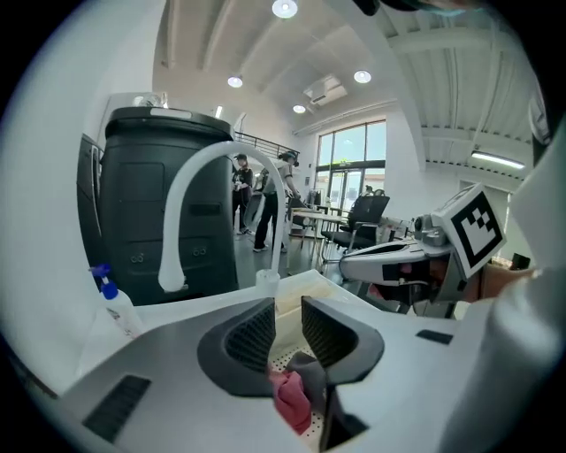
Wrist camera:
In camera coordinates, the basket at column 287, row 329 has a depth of 1.0 ft.
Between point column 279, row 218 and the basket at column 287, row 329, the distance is 0.9 ft.
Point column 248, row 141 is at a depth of 15.5 ft.
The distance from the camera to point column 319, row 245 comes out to 4.8 ft.
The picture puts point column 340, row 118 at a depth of 13.2 ft.
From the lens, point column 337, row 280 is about 4.4 ft away.
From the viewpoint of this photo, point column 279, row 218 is 0.9 ft away.
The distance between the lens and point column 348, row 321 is 0.2 ft.
